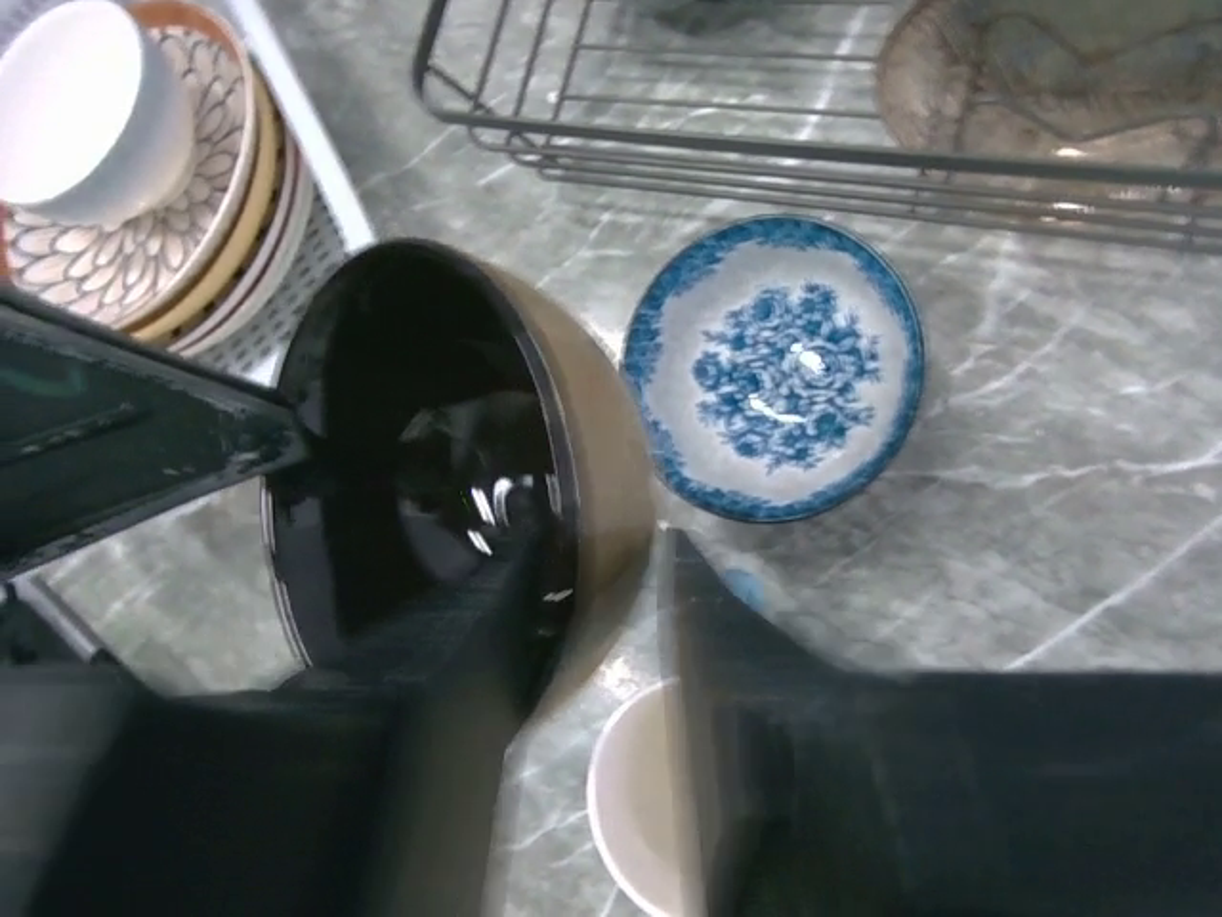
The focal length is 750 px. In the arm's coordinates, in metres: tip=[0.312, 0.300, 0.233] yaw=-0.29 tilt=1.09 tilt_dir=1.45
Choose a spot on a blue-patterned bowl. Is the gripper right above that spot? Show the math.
Blue-patterned bowl: at (774, 352)
Spot straight below the gripper: (598, 547)
Gap right in the picture ≈ 0.013 m
Gap up in the picture ≈ 0.098 m
Picture right, in the arm's axes = (cos(yaw), sin(yaw)) = (cos(-0.29), sin(-0.29)) = (0.958, -0.286)
Picture up, in the arm's axes = (-sin(yaw), cos(yaw)) = (0.286, 0.958)
Move = gap right * picture right + gap up * picture up = 0.013 * (0.958, -0.286) + 0.098 * (0.286, 0.958) = (0.040, 0.090) m
Goal = tip + move = (0.312, 0.300) + (0.040, 0.090) = (0.352, 0.390) m
Length of the move = sqrt(0.040^2 + 0.090^2) = 0.098 m
Lined up (within 0.02 m)? 0.098 >= 0.02, so no
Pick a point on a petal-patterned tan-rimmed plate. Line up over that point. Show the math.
Petal-patterned tan-rimmed plate: at (111, 276)
Spot straight below the gripper: (598, 547)
Gap right in the picture ≈ -0.368 m
Gap up in the picture ≈ 0.177 m
Picture right, in the arm's axes = (cos(yaw), sin(yaw)) = (cos(-0.29), sin(-0.29)) = (0.958, -0.286)
Picture up, in the arm's axes = (-sin(yaw), cos(yaw)) = (0.286, 0.958)
Move = gap right * picture right + gap up * picture up = -0.368 * (0.958, -0.286) + 0.177 * (0.286, 0.958) = (-0.302, 0.275) m
Goal = tip + move = (0.312, 0.300) + (-0.302, 0.275) = (0.010, 0.575) m
Length of the move = sqrt((-0.302)^2 + 0.275^2) = 0.408 m
Lined up before the move (within 0.02 m)? 0.408 >= 0.02, so no
